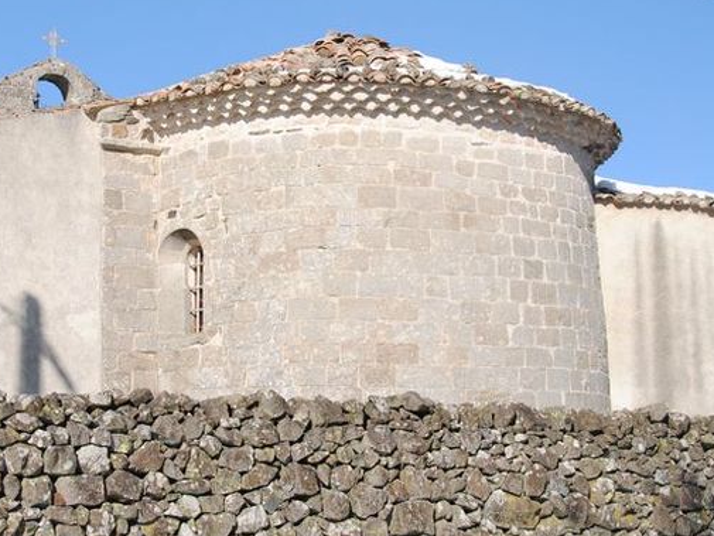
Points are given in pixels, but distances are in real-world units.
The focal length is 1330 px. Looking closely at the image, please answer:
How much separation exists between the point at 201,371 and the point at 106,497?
15.7 ft

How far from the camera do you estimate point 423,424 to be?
1042 cm

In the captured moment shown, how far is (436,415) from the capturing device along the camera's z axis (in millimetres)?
10477

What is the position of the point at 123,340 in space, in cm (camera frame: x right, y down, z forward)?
(-250, 77, 1418)

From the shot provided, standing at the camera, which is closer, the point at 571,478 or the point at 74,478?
the point at 74,478

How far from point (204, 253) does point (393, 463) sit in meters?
4.77

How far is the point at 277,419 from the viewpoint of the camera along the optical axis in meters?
9.92

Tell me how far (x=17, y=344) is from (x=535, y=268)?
216 inches

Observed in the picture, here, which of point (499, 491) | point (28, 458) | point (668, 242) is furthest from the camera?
point (668, 242)

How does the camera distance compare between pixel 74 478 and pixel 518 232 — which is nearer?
pixel 74 478

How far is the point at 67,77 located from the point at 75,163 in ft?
14.9

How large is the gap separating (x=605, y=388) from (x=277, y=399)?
20.6 ft

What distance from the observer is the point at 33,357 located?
1358cm

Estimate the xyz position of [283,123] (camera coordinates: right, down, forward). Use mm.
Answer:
(-773, -1517, 13892)

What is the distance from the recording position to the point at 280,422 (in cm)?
992

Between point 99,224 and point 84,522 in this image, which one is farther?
point 99,224

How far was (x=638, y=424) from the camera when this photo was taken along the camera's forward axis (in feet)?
37.5

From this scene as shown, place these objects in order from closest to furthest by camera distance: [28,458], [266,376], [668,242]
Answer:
[28,458], [266,376], [668,242]

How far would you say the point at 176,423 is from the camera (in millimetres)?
9554

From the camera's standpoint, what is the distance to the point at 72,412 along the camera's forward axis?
923 centimetres

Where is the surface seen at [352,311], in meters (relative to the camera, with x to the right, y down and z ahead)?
(-0.05, 0.44, 13.40)

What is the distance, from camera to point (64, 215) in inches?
553

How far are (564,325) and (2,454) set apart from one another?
7287 mm
